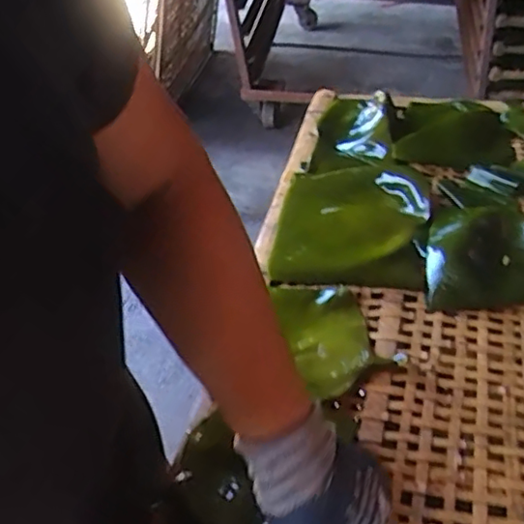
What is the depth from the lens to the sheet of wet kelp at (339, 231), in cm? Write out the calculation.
Opposite edges: (277, 223), (426, 221)
Physical span across the line of sight ≈ 19.8 cm
Span in the image = √((426 - 277)² + (223 - 221)²) = 149 px
Focal length ≈ 630 px
Distance from the camera = focal length × physical span / span in the image = 630 × 19.8 / 149 = 83.7 cm
